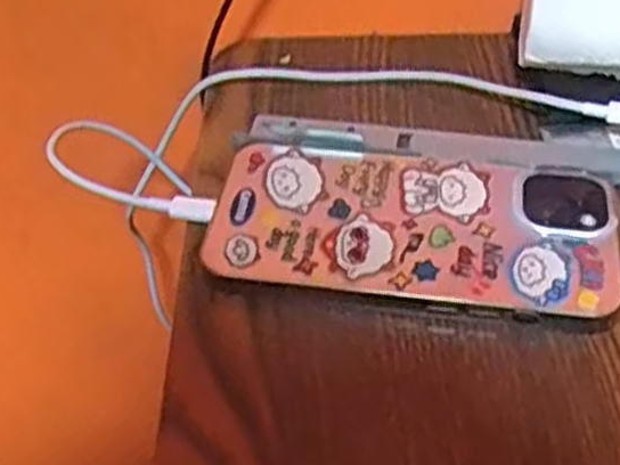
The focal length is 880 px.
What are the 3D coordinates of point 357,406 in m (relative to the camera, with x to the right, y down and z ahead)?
(0.015, 0.054, 0.275)

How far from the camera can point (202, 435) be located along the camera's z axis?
0.27 m

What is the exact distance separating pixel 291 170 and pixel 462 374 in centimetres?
10.2

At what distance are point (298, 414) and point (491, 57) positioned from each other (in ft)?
0.66

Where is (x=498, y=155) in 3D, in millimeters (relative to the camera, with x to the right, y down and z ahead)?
(73, -30, 342)

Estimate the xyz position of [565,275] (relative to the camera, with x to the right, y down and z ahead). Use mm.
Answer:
(86, 14, 298)

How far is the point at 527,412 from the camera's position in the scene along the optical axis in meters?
0.27

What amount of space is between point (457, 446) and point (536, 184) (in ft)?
0.36

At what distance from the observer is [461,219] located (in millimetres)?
317

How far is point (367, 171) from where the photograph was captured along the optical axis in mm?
333

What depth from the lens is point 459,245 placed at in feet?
1.01

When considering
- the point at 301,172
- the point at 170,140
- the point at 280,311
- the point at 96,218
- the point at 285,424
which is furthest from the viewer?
the point at 96,218

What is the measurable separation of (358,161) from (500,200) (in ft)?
0.18

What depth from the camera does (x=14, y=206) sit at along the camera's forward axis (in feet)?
1.56

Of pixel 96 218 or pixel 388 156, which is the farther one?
pixel 96 218

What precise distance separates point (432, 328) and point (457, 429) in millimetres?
36

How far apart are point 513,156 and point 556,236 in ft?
0.14

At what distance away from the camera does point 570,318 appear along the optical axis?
0.956 ft

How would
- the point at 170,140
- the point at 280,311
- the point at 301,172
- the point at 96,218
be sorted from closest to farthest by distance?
the point at 280,311 < the point at 301,172 < the point at 170,140 < the point at 96,218

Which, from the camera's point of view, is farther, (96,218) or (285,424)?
(96,218)

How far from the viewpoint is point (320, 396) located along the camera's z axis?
27.8 centimetres

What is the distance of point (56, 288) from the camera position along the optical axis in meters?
0.55

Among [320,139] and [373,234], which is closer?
[373,234]
